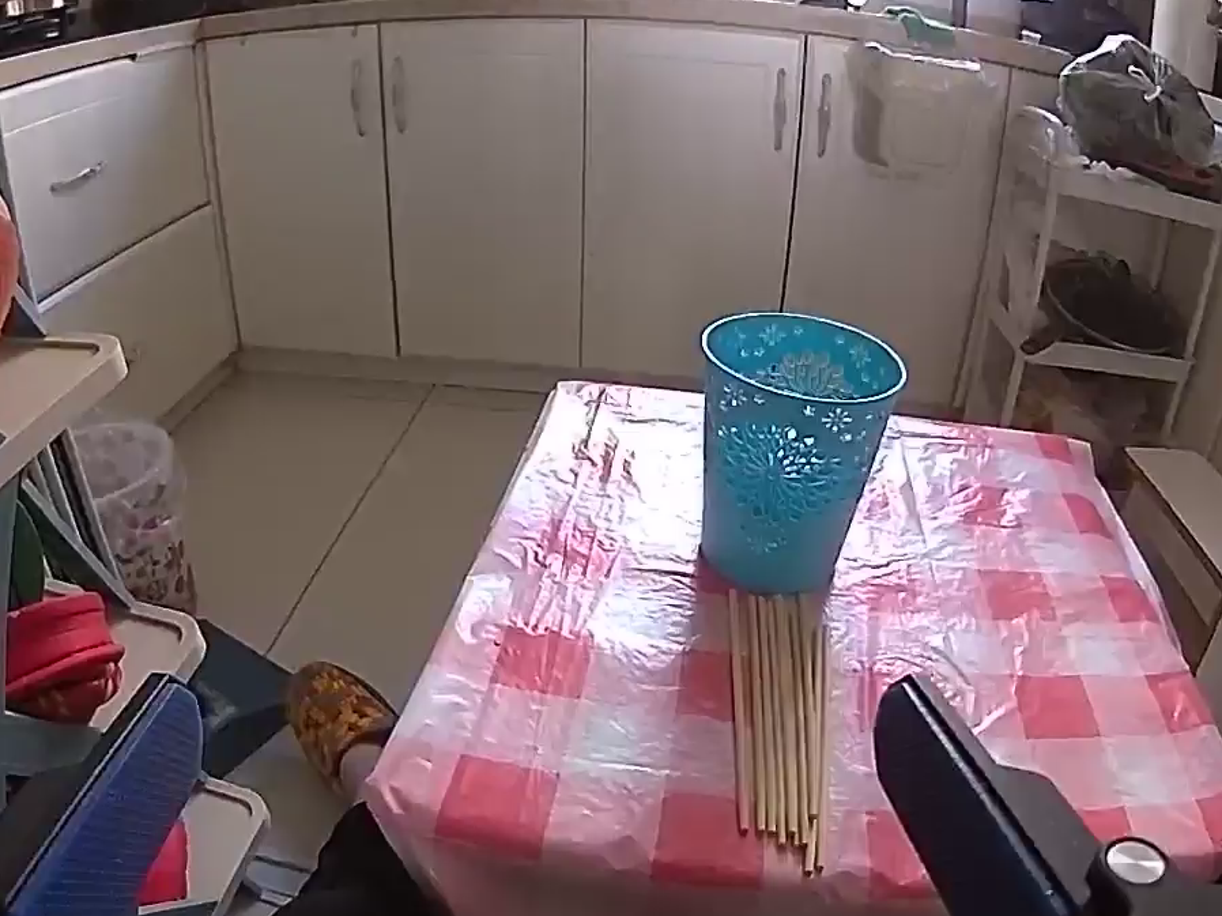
(1) Suppose scene points in front of the lens get negative z values. Which object's z is the minimum of the two, the patterned slipper at 331,707 or the blue perforated holder cup at 822,430?
[A] the blue perforated holder cup [B] the patterned slipper
Solution: B
(2) An instruction says 'move ___ from the patterned slipper at 331,707 to reach the blue perforated holder cup at 822,430' in the camera's view. Which word would make it wrong, left or right?
[A] right [B] left
Solution: B
(3) Which side should I shove the patterned slipper at 331,707 from, right or left, so it slides out of the frame across the closer side edge?
[A] right [B] left
Solution: A
(4) For a grab at the centre of this view, which way should the robot correct to get the blue perforated holder cup at 822,430, right or left?
[A] right [B] left
Solution: A
(5) In a depth map where nearer surfaces are rendered brighter, which of the patterned slipper at 331,707 or the blue perforated holder cup at 822,430 would appear darker?
[A] the patterned slipper [B] the blue perforated holder cup
Solution: A
